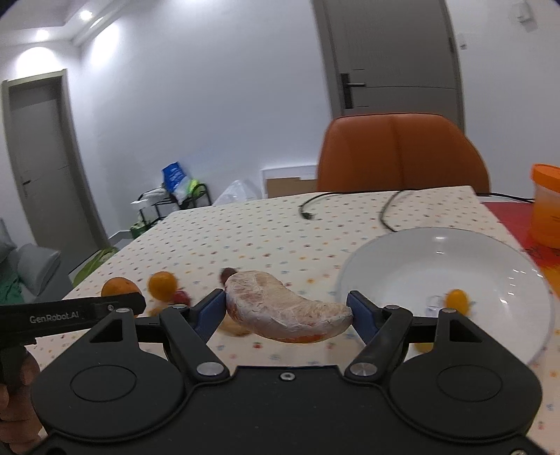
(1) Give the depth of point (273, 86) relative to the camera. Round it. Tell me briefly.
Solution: It's about 5 ft away.
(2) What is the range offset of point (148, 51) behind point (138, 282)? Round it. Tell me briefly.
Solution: About 4 ft.
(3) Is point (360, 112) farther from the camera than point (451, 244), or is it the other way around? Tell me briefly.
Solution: Point (360, 112) is deeper.
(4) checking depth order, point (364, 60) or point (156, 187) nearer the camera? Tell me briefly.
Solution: Should be point (364, 60).
